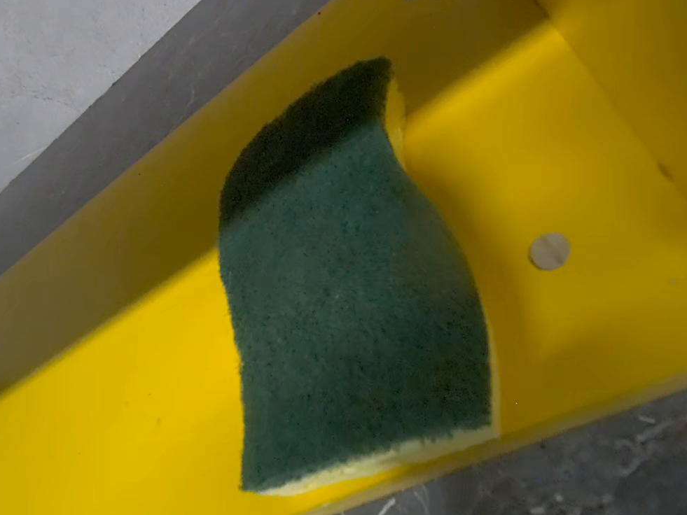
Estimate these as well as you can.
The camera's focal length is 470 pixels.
<question>Am I right that pixel (x=260, y=12) is closer to the camera than pixel (x=4, y=401), or not? Answer yes or no.</question>
<answer>No.</answer>
<question>Distance of pixel (x=4, y=401) relative to pixel (x=141, y=399), in meters?</question>
<answer>Around 0.116 metres.</answer>
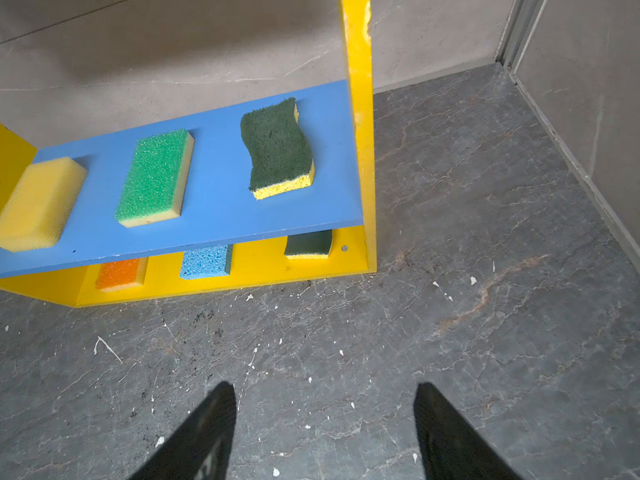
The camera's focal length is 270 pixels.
<question>Am I right that pixel (x=477, y=446) is closer to the camera than pixel (x=17, y=364), or not? Answer yes or no.</question>
<answer>Yes.</answer>
<question>Distance of pixel (x=379, y=212) relative to pixel (x=158, y=54), in meters?</question>
<answer>Around 0.462 metres.</answer>
